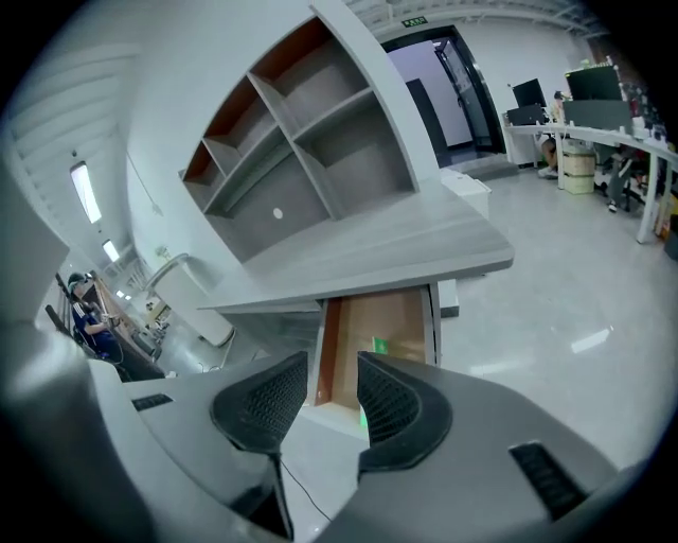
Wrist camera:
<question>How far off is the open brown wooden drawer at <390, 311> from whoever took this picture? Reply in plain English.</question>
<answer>11.3 inches from the camera.</answer>
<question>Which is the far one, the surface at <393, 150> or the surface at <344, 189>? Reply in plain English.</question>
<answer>The surface at <344, 189>.</answer>
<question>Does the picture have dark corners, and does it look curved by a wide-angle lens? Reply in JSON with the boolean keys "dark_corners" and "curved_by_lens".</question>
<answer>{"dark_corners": true, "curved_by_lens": true}</answer>
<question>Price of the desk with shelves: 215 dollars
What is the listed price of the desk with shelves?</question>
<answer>The desk with shelves is listed at 215 dollars.</answer>
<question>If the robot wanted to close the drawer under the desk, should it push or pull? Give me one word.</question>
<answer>Push</answer>
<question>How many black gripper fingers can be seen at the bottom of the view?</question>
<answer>Two fingers</answer>
